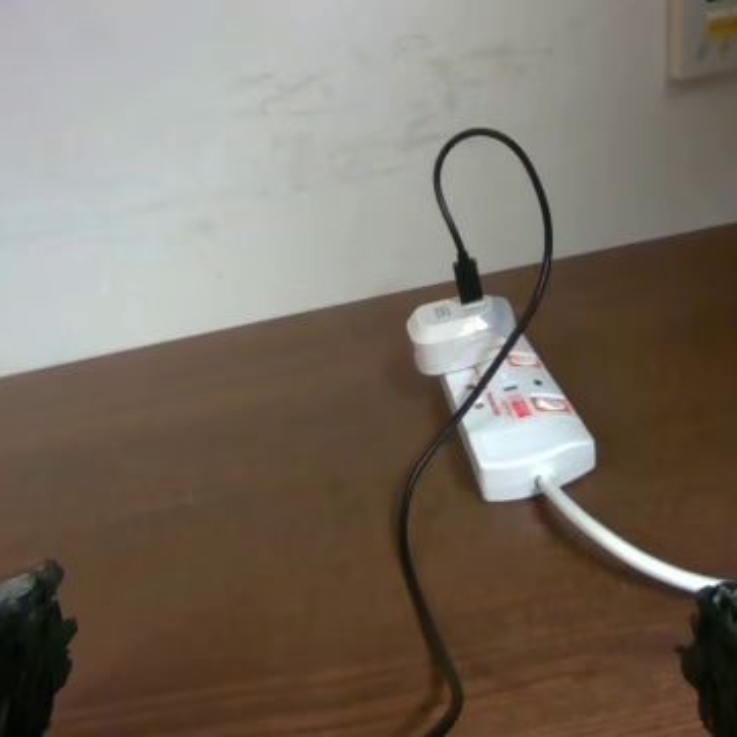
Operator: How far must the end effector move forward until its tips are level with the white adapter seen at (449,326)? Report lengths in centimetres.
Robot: 32 centimetres
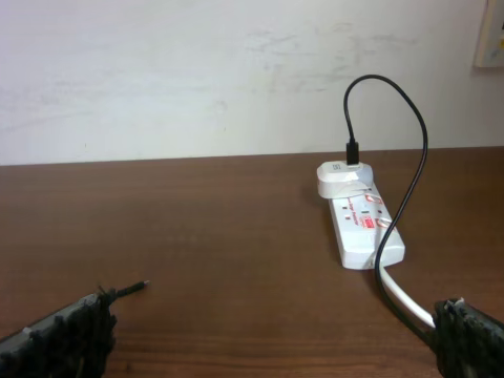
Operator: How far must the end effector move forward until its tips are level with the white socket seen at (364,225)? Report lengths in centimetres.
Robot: 25 centimetres
